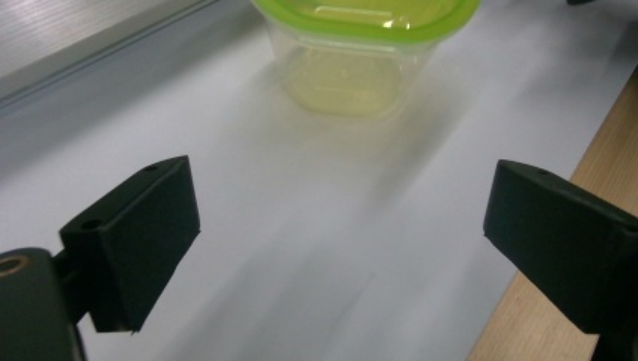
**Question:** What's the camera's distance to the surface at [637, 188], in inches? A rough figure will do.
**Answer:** 7 inches.

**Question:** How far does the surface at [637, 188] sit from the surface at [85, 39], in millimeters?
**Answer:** 317 millimeters.

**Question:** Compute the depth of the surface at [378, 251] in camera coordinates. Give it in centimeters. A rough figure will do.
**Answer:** 14 centimeters.

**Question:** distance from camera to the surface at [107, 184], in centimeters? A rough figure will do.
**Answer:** 15 centimeters.

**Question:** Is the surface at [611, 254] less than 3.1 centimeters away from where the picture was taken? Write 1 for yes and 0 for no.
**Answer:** 0

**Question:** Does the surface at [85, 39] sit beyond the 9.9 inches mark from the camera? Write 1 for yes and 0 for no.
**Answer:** 0

